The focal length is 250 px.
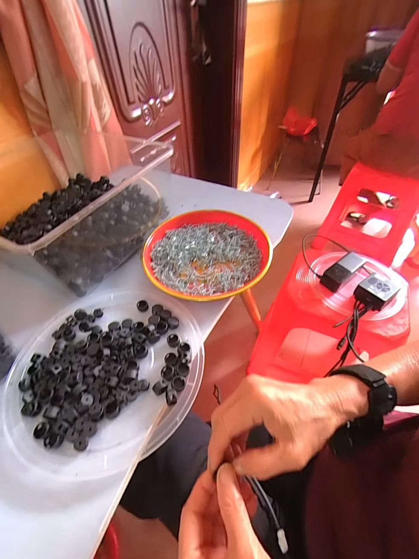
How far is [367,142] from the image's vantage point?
3.795ft

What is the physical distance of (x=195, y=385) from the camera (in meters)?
0.300

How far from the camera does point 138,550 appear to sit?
0.672m

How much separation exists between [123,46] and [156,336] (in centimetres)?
88.7

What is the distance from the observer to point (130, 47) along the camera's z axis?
762mm

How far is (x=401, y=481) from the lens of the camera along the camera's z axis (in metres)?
0.223

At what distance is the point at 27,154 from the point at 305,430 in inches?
25.20

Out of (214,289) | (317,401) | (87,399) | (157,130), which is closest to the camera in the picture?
(317,401)

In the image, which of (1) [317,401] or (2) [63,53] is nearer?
(1) [317,401]

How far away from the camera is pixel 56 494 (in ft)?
0.781

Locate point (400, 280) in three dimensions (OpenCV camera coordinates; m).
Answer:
(0.569, 0.003, 0.740)

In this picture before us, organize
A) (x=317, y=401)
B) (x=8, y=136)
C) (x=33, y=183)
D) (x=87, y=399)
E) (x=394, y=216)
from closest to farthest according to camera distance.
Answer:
(x=317, y=401), (x=87, y=399), (x=8, y=136), (x=33, y=183), (x=394, y=216)

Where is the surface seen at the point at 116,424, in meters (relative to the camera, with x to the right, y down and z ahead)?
(-0.107, 0.166, 0.285)

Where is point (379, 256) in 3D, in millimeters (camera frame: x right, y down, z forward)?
(907, -122, 1328)

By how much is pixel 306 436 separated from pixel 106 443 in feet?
0.681

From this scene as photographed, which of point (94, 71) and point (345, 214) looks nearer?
point (94, 71)

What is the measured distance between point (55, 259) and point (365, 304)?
2.260 ft

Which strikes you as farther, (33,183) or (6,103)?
(33,183)

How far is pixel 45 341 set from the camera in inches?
13.49

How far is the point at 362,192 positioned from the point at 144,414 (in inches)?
66.09

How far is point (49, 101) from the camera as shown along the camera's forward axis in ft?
1.553

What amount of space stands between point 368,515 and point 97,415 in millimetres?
285

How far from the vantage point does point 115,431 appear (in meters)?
0.279
